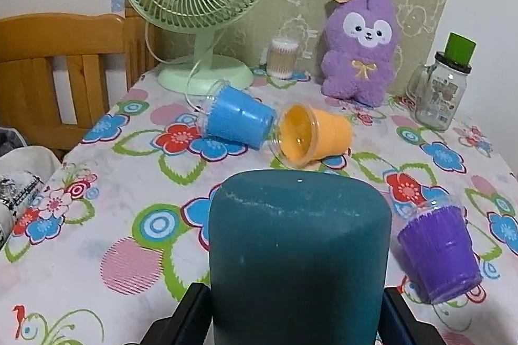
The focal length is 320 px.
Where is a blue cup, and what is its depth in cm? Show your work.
Location: (231, 115)
Edges: (225, 139), (247, 94)
Size in the image = sqrt((247 - 225)^2 + (139 - 94)^2) = 50 px
Physical size ≈ 6.2 cm
Distance = focal length * physical size / size in the image = 320 * 6.2 / 50 = 39.7 cm
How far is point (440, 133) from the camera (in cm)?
55.8
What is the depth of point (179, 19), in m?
0.385
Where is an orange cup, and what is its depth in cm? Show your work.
Location: (309, 133)
Edges: (275, 128), (346, 150)
Size in the image = sqrt((346 - 275)^2 + (150 - 128)^2) = 74 px
Physical size ≈ 9.3 cm
Distance = focal length * physical size / size in the image = 320 * 9.3 / 74 = 40.2 cm
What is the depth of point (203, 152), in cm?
38.0
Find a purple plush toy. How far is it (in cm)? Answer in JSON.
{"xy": [362, 32], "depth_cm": 50.5}
